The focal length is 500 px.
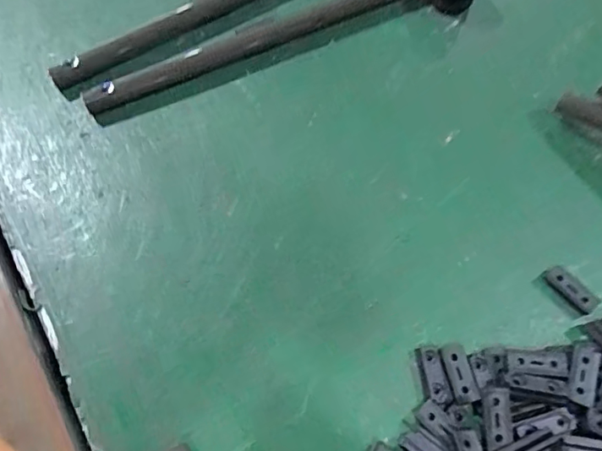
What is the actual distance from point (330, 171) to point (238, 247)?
0.297 feet

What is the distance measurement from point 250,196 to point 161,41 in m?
0.181

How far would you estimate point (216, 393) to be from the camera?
300mm

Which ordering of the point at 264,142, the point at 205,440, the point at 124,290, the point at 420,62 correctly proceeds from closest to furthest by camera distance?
the point at 205,440
the point at 124,290
the point at 264,142
the point at 420,62

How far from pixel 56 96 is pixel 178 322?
234mm

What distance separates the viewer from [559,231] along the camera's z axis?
14.43 inches

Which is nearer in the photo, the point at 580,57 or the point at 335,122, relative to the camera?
the point at 335,122

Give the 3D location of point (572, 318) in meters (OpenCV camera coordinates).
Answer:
(0.179, 0.062, 0.338)

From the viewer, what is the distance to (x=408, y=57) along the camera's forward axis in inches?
17.30

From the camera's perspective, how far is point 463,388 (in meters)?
0.310

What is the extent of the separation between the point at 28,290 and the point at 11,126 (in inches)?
5.89

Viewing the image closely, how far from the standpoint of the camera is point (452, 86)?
423 millimetres

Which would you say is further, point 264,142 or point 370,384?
point 264,142

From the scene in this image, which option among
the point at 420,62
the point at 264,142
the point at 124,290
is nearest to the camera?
the point at 124,290

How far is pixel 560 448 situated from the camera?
28.3 cm

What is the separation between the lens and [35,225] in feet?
1.194

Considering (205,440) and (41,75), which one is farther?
(41,75)

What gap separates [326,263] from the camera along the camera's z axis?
0.344m

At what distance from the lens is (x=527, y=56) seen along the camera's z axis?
0.442 m

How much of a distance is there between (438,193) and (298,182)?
0.103 metres

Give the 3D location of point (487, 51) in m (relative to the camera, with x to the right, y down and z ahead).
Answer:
(0.162, -0.151, 0.445)

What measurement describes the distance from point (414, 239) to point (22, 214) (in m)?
0.287

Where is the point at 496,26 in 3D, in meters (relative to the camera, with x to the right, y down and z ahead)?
(0.176, -0.179, 0.459)
